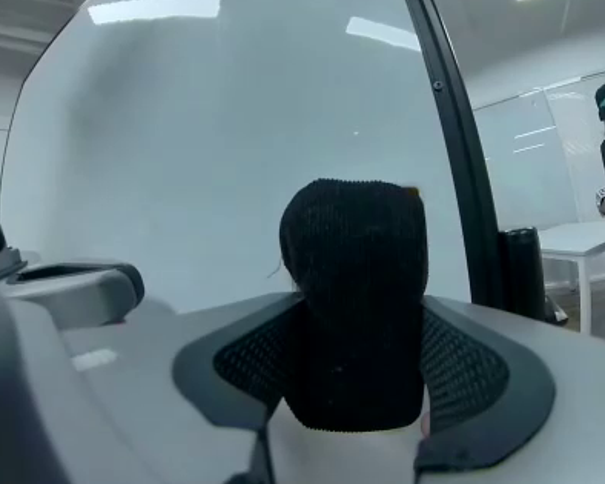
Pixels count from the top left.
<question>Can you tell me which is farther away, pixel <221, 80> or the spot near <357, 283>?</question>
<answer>Pixel <221, 80>.</answer>
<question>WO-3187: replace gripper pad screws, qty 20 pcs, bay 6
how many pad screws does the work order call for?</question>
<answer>The work order calls for 20 pcs.</answer>
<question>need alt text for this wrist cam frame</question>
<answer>A gripper holds a dark ribbed fabric item in front of a large pale panel with a dark frame.</answer>
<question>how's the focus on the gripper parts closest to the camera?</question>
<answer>a bit soft and blurry</answer>
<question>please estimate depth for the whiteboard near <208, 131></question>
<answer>158 millimeters.</answer>
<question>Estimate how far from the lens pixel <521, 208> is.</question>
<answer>1976 millimeters.</answer>
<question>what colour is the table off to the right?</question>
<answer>The table on the right is white.</answer>
